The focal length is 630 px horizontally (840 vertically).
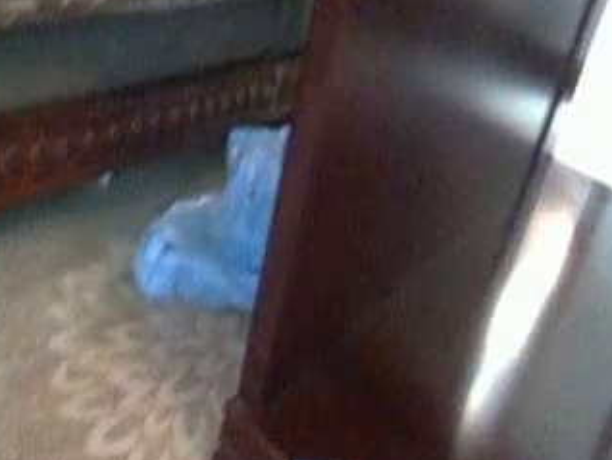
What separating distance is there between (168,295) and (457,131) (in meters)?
0.395

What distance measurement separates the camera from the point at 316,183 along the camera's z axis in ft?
1.717

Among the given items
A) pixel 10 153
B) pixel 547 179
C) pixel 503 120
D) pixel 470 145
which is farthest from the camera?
pixel 547 179

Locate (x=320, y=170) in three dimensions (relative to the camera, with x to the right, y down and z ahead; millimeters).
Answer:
(11, -36, 521)

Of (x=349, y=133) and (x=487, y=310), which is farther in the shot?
(x=487, y=310)

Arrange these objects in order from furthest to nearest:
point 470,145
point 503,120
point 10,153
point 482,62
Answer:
point 503,120, point 470,145, point 482,62, point 10,153

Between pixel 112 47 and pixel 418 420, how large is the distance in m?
0.487

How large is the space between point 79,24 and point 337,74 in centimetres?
36.2

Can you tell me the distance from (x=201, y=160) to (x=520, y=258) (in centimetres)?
54.2

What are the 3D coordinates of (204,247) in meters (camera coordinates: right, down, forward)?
(-0.135, 0.017, 0.826)

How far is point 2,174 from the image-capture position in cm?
67.7

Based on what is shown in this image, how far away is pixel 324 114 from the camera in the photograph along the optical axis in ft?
1.624

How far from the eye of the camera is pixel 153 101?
871mm

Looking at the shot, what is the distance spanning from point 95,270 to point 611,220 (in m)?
0.981

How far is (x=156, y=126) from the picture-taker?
88.8 cm

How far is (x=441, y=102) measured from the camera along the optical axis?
0.721m

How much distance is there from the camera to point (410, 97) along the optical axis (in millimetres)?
636

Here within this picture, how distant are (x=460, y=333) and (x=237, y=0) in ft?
1.428

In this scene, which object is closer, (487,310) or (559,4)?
(487,310)

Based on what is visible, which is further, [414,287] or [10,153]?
[414,287]

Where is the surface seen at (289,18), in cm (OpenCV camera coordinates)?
(-3.0, -26.1, 106.6)

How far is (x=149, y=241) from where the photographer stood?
0.793m

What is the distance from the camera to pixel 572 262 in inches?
42.22
